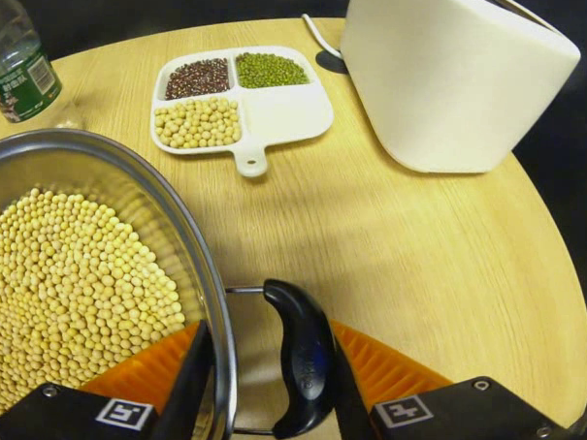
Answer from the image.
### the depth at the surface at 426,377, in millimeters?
92 millimeters

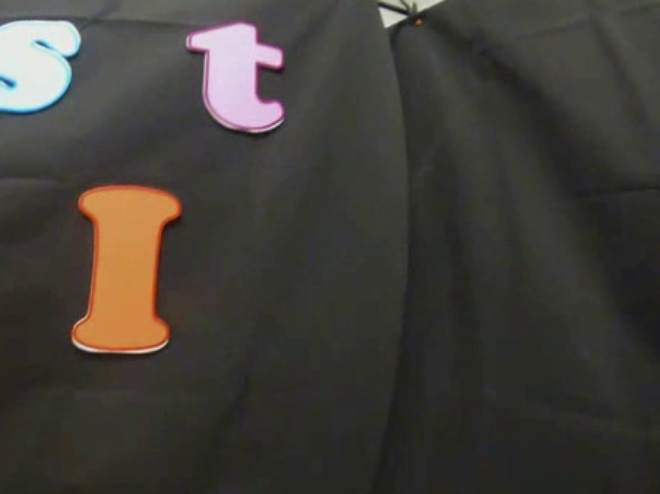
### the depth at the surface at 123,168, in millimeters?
708 millimeters

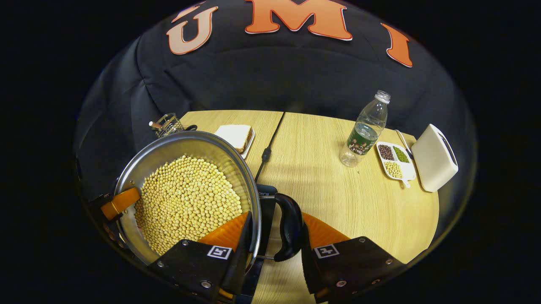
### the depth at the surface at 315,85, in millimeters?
453 millimeters

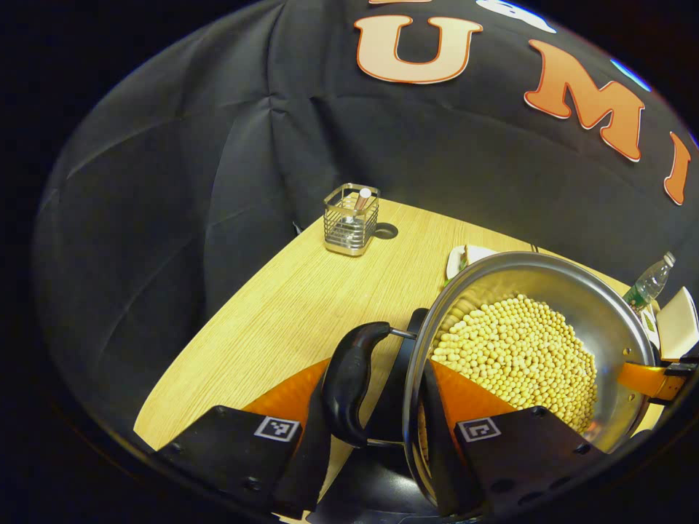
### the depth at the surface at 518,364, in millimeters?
155 millimeters

